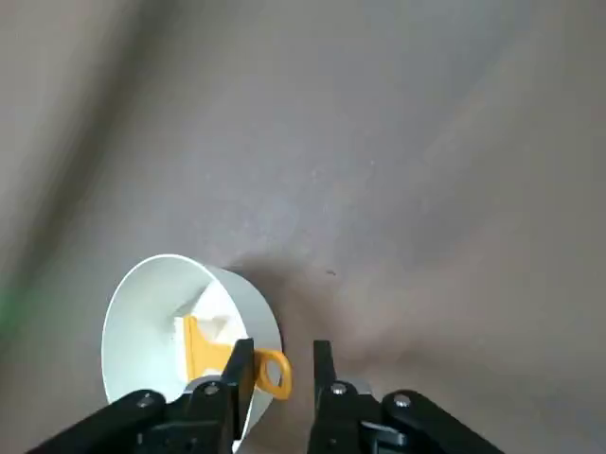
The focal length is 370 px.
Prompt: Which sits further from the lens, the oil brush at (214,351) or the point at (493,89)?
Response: oil brush at (214,351)

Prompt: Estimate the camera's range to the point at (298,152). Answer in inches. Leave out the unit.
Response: 9

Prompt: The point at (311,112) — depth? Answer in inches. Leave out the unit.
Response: 9

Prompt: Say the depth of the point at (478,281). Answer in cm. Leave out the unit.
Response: 17

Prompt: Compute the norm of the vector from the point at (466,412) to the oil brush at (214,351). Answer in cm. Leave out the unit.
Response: 14

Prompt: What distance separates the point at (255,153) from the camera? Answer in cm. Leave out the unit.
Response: 24

